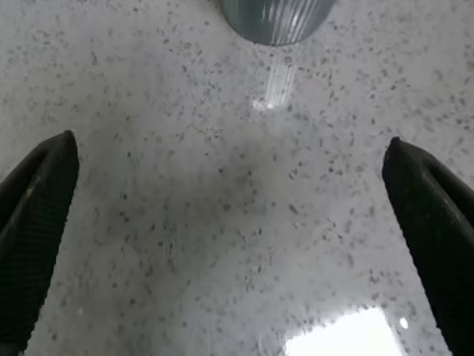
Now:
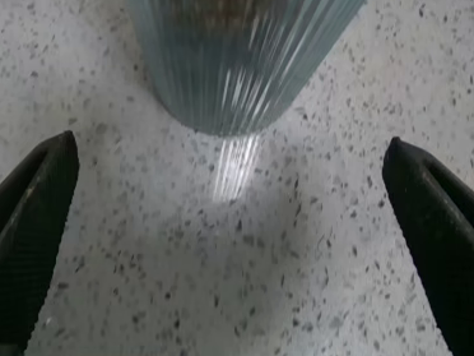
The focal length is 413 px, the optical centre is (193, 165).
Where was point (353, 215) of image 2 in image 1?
[370, 97]
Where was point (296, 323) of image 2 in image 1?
[329, 170]
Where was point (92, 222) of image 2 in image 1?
[186, 109]
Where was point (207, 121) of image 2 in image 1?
[265, 34]
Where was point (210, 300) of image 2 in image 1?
[270, 157]
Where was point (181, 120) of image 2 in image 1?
[245, 35]
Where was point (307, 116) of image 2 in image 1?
[337, 29]
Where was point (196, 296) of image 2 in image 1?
[260, 155]
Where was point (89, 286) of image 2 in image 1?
[188, 150]
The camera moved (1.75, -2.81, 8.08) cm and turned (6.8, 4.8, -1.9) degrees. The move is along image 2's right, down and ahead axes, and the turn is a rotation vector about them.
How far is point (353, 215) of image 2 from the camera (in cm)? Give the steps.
Same point in image 1: (370, 97)
Lens distortion: small
Corrected for the turn = (370, 97) rotated by (-6.8, -4.8, 1.9) degrees = (330, 153)
Disparity in y = 153 − 215 = -62 px
Pixels from centre = 153 − 165 = -12 px
Depth = (focal length × move down − pixels from centre × move ahead) / disparity = (413 × (-2.81) − (-12) × 8.08) / (-62) = (-1160.53 − (-96.96)) / (-62) = -1063.57 / (-62) = 17.2 cm
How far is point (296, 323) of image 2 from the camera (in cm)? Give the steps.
Same point in image 1: (329, 170)
Lens distortion: small
Corrected for the turn = (329, 170) rotated by (-6.8, -4.8, 1.9) degrees = (292, 223)
Disparity in y = 223 − 323 = -100 px
Pixels from centre = 223 − 165 = 58 px
Depth = (focal length × move down − pixels from centre × move ahead) / disparity = (413 × (-2.81) − 58 × 8.08) / (-100) = (-1160.53 − 468.64) / (-100) = -1629.17 / (-100) = 16.3 cm
